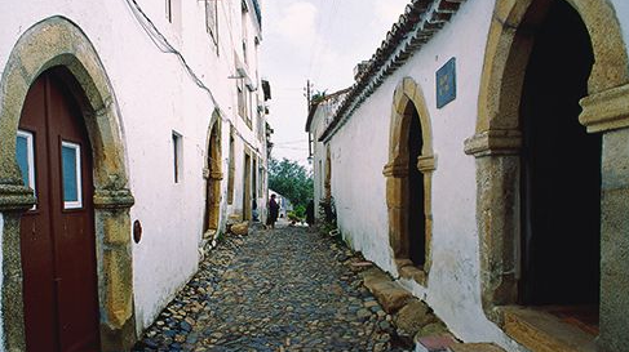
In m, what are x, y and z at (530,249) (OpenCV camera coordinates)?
(1.50, 0.52, 2.91)

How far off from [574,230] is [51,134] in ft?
12.4

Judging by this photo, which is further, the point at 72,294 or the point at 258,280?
the point at 258,280

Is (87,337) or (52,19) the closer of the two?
(52,19)

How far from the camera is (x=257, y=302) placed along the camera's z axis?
16.8 feet

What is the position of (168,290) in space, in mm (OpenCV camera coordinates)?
(-1664, 1310, 4576)

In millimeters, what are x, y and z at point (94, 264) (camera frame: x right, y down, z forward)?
(-1806, 734, 3293)

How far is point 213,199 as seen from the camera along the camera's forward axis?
8814mm

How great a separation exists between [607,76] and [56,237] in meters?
3.28

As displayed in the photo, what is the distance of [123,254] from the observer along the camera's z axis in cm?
338

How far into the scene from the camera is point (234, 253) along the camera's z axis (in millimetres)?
8286

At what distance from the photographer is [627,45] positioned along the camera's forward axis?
1739 mm

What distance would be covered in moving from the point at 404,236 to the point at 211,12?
5.87 m

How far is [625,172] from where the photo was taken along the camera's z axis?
1.75m

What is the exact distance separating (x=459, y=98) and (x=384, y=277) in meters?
2.91

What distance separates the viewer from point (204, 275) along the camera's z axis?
6118mm

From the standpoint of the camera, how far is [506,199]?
2.84 m

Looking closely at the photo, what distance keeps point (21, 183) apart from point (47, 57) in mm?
795

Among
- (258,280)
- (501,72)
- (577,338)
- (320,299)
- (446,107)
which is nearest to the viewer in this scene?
(577,338)

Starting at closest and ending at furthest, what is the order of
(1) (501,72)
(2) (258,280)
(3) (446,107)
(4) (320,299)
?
(1) (501,72)
(3) (446,107)
(4) (320,299)
(2) (258,280)

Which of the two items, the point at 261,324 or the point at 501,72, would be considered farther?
the point at 261,324

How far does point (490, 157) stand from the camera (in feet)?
9.39

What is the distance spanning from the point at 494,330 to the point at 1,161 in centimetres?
312
